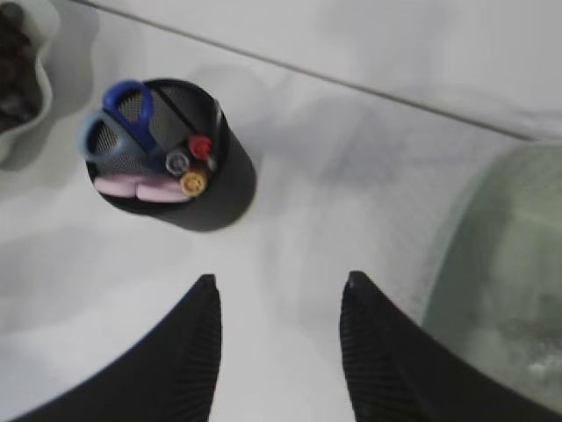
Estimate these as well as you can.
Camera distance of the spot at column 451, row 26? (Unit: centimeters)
34.0 centimeters, roughly.
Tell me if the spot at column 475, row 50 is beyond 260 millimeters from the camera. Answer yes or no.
Yes
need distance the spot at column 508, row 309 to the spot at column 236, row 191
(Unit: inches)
Approximately 7.8 inches.
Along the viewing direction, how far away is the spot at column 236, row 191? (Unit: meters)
Roughly 0.275 meters.
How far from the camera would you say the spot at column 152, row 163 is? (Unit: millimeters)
The spot at column 152, row 163 sits about 274 millimeters away.
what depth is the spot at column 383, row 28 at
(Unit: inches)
It's 13.6 inches away.
